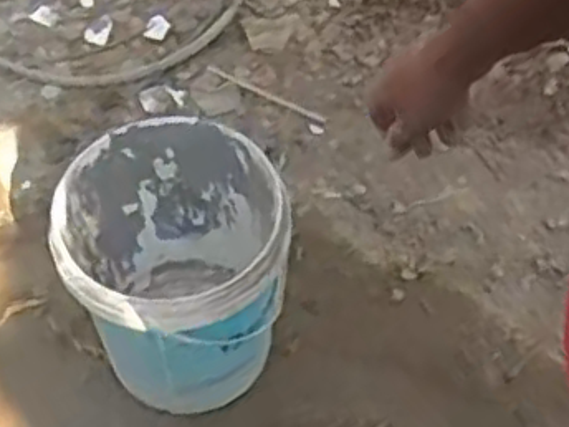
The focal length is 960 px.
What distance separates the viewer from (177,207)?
1509 mm

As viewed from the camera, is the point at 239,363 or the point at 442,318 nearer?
the point at 239,363

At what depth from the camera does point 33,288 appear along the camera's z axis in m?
1.64

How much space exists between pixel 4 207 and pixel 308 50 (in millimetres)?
687

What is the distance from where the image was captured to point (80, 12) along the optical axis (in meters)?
2.02

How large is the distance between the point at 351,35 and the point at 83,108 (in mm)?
566

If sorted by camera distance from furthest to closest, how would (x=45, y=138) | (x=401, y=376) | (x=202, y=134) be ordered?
(x=45, y=138) → (x=401, y=376) → (x=202, y=134)

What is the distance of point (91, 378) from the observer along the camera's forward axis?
61.03 inches

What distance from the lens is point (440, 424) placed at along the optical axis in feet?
5.00

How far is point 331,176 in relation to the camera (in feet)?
5.92

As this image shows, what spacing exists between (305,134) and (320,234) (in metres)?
0.22

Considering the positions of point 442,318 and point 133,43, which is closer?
point 442,318

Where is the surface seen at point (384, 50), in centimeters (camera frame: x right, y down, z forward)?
(20.1, -32.8, 195.7)

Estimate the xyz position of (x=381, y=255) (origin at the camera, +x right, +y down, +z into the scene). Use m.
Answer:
(0.171, 0.075, 1.717)

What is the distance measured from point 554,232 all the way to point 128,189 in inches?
30.38

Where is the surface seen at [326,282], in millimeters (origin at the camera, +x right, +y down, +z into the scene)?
(73, 119, 1674)

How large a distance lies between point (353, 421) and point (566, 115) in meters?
0.76

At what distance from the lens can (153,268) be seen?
5.389 ft

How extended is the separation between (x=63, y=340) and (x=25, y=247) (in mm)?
210

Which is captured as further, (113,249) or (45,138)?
(45,138)

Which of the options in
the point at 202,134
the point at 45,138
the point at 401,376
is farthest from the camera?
the point at 45,138

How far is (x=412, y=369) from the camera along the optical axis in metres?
1.58

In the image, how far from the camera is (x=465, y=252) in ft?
5.66
